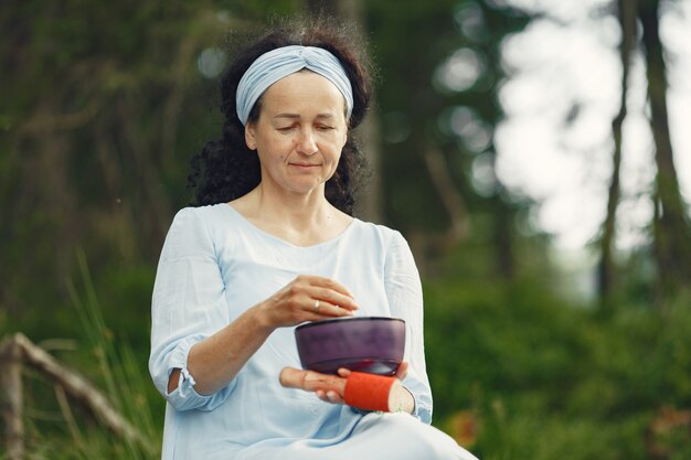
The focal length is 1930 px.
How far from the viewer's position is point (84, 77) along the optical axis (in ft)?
40.5

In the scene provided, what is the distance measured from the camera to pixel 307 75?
446cm

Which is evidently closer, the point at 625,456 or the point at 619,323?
the point at 625,456

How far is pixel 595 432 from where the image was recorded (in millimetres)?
10772

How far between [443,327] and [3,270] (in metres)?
3.10

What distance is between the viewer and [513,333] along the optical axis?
44.7 ft

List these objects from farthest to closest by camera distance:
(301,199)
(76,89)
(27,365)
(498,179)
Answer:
(498,179) > (76,89) > (27,365) > (301,199)

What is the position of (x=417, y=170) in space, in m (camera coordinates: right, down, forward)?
(0.97, -0.80, 25.81)

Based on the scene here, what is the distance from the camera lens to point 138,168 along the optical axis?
12849mm

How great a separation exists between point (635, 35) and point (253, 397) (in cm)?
742

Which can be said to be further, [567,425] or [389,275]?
[567,425]

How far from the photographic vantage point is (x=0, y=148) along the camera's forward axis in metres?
11.8

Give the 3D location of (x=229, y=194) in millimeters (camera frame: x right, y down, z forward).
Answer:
(-303, -92, 5019)

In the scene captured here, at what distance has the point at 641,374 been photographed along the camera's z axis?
11785 millimetres

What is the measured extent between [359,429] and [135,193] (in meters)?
9.45

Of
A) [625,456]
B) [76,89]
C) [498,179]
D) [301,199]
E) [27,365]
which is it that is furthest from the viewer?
[498,179]

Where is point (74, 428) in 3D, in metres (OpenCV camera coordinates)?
(-1.09, 0.80, 7.75)

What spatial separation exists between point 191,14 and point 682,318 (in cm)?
345

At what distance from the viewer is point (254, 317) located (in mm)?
3891

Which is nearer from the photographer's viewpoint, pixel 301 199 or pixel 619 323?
pixel 301 199

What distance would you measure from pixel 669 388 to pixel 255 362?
7314 millimetres

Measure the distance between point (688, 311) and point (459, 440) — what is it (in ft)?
7.96

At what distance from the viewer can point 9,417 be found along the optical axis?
7.55 meters
